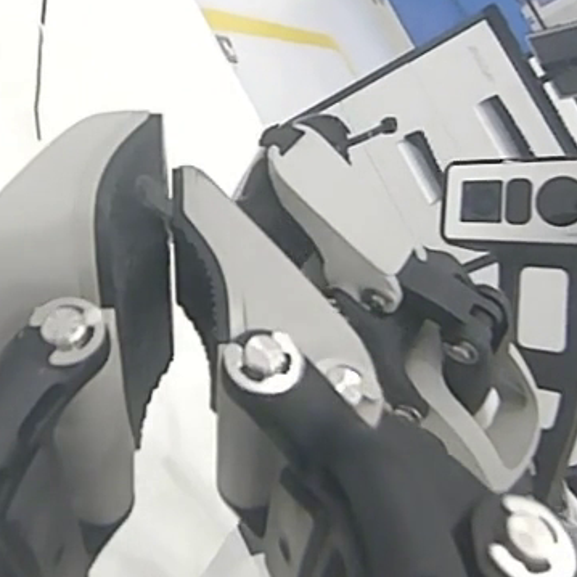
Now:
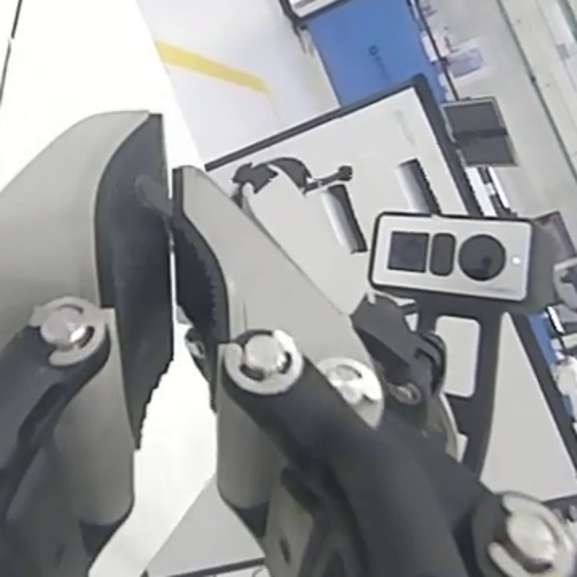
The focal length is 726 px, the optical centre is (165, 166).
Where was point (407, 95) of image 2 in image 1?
[479, 30]
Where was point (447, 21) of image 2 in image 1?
out of view
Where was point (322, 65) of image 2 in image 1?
[393, 11]
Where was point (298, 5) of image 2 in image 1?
out of view
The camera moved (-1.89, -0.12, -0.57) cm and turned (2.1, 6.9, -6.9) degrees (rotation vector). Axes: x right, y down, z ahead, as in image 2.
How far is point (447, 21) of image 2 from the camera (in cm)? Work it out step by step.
Match in image 1: out of view, so can't triangulate
Depth ≈ 481.0 cm
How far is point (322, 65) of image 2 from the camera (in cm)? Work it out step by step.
Match in image 1: (393, 11)
Lens distortion: small
With the camera's turn undone = (393, 11) rotated by (-2.1, -6.9, 6.9) degrees = (314, 65)
Disparity in x = 314 − 322 = -8 px, too small to triangulate
Depth ≈ 431.1 cm
